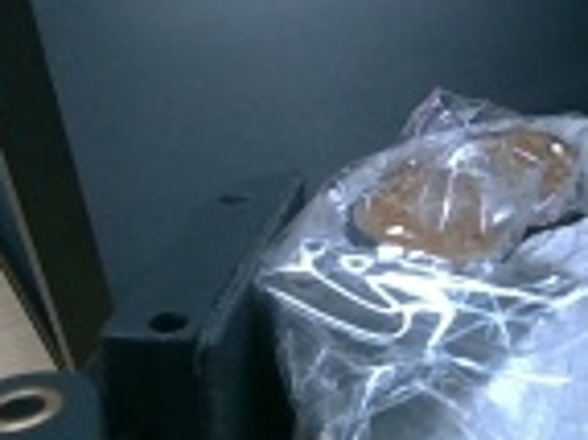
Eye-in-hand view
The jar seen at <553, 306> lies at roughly 3.0 inches from the camera.
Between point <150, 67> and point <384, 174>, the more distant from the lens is point <150, 67>.
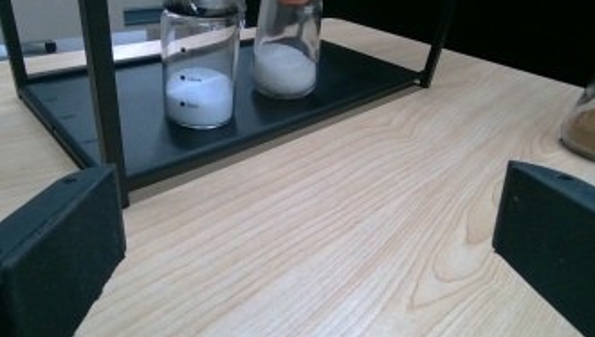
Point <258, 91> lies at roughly 17.7 inches from the camera.
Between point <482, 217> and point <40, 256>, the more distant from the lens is point <482, 217>.
